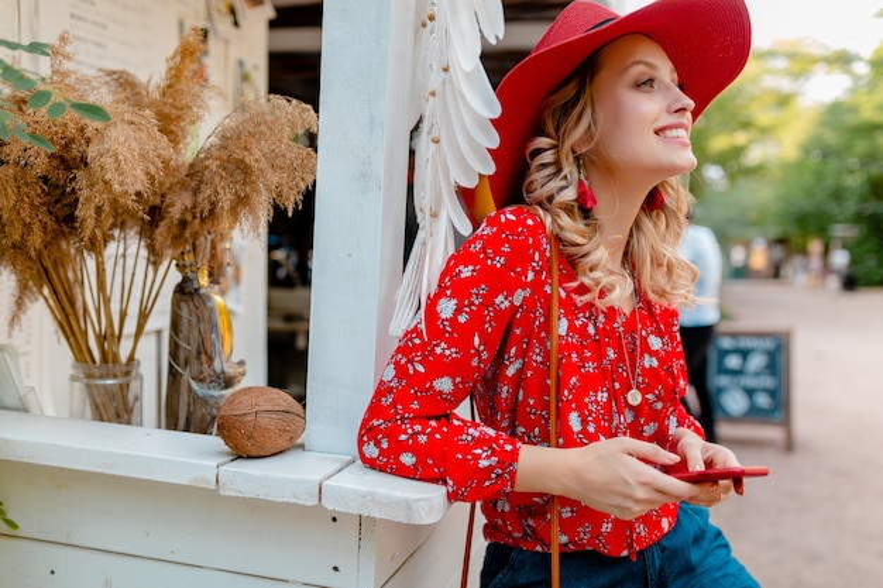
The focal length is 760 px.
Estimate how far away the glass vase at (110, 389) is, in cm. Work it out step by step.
Edges: (69, 393), (142, 393)
Physical span ≈ 16.9 cm
Span in pixels = 142 - 69 = 73 px
Depth = focal length · physical span / span in pixels = 760 · 16.9 / 73 = 175.9 cm
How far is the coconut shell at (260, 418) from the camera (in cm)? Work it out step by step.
Edges: (215, 422), (305, 422)
Physical span ≈ 15.9 cm
Span in pixels = 305 - 215 = 90 px
Depth = focal length · physical span / span in pixels = 760 · 15.9 / 90 = 134.3 cm
